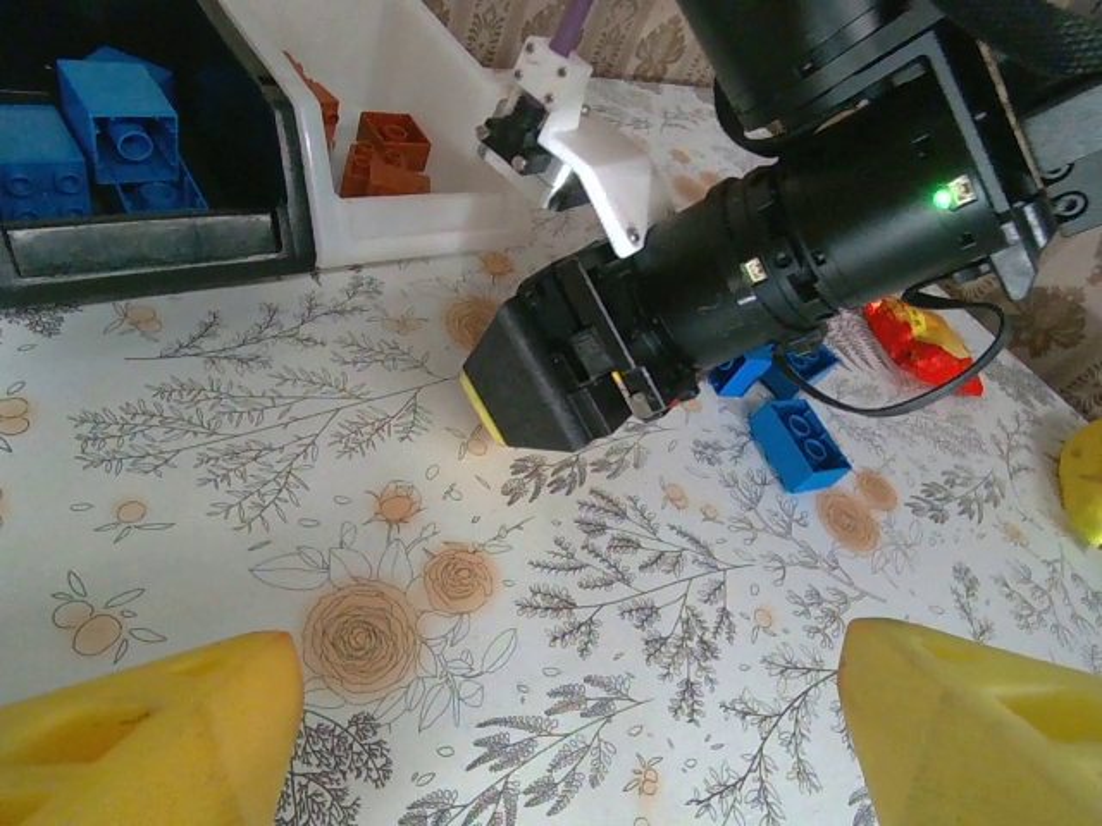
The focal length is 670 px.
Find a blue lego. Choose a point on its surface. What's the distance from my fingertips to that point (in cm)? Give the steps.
Where the fingertips would meet: at (569, 659), depth ~ 9.4 cm
Blue lego: at (789, 434), depth ~ 34.9 cm
Ahead = object depth - fingertip depth = 34.9 - 9.4 = 25.5 cm
Right of the fingertips ~ 11.9 cm
Down from the fingertips ~ -2.4 cm
Distance = sqrt(ahead**2 + right**2 + down**2) = sqrt(25.5**2 + 11.9**2 + (-2.4)**2) = 28.2 cm
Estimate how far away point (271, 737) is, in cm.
8.5
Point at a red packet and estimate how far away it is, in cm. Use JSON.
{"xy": [916, 336], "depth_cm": 48.1}
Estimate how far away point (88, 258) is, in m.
0.238
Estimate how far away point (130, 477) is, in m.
0.233
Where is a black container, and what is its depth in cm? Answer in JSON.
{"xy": [238, 129], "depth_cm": 29.4}
